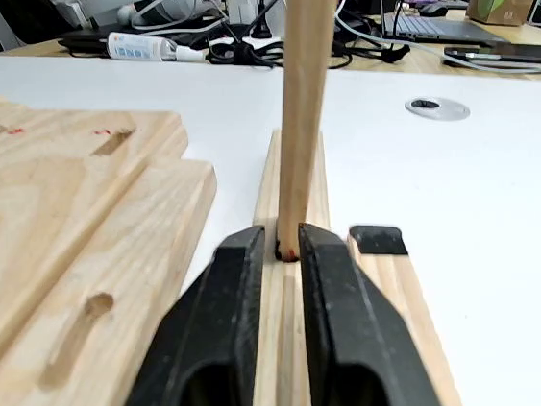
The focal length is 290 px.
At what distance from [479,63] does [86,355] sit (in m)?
0.57

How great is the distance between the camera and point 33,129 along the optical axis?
0.20m

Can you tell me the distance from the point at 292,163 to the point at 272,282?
54mm

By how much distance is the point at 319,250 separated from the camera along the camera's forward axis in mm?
79

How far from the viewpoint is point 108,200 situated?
0.14 meters

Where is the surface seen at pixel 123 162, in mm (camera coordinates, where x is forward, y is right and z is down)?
(163, -80, -22)

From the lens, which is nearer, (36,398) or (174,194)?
(36,398)

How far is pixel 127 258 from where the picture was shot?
11.5cm

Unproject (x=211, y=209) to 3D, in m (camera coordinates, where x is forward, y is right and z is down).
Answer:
(0.169, -0.034, 0.004)

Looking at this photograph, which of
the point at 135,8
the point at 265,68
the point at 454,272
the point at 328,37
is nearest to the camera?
the point at 328,37

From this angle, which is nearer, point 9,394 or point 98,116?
point 9,394

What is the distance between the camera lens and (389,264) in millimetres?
120

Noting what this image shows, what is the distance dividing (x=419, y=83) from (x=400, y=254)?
30.9 centimetres

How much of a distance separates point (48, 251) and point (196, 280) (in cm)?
7.7

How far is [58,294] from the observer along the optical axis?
0.334 ft

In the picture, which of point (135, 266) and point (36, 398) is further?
point (135, 266)

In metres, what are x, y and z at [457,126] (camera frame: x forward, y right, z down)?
(0.257, 0.166, -0.068)

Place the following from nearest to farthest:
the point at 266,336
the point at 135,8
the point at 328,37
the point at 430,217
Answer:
1. the point at 328,37
2. the point at 266,336
3. the point at 430,217
4. the point at 135,8

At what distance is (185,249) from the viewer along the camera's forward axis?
0.13m

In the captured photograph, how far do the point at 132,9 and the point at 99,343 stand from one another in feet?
2.21

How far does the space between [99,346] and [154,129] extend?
5.71 inches

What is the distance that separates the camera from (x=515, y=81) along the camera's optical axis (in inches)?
14.09

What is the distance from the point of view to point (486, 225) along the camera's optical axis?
0.15m
